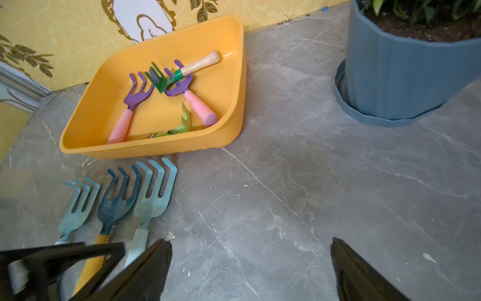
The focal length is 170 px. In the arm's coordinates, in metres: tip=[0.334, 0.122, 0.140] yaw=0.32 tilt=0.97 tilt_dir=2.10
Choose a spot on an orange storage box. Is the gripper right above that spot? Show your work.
Orange storage box: at (218, 85)
Spot straight below the gripper: (276, 247)
Offset right in the picture ≈ -0.100 m
Offset up in the picture ≈ 0.284 m
Picture right, in the arm's axes = (cos(yaw), sin(yaw)) = (cos(0.32), sin(0.32)) = (0.949, 0.315)
Picture up, in the arm's axes = (-sin(yaw), cos(yaw)) = (-0.315, 0.949)
Move = offset right × picture right + offset up × picture up = -0.100 × (0.949, 0.315) + 0.284 × (-0.315, 0.949) = (-0.184, 0.238) m
Target = tip + move = (0.334, 0.122) + (-0.184, 0.238) = (0.150, 0.360) m
Distance to move = √((-0.184)² + 0.238²) = 0.301 m
Lined up (within 0.02 m)? 0.301 ≥ 0.02, so no
